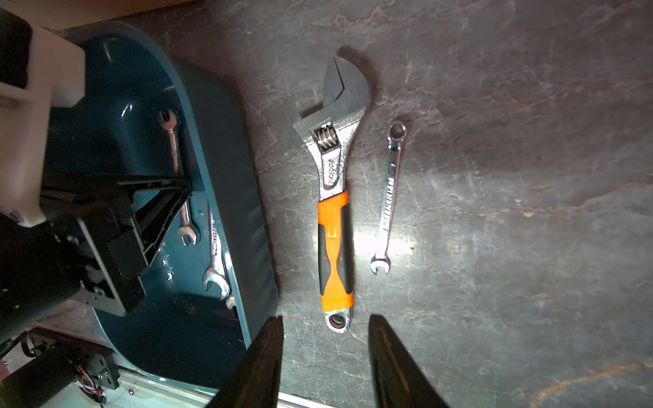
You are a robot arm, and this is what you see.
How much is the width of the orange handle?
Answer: approximately 26 mm
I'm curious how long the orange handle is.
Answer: approximately 92 mm
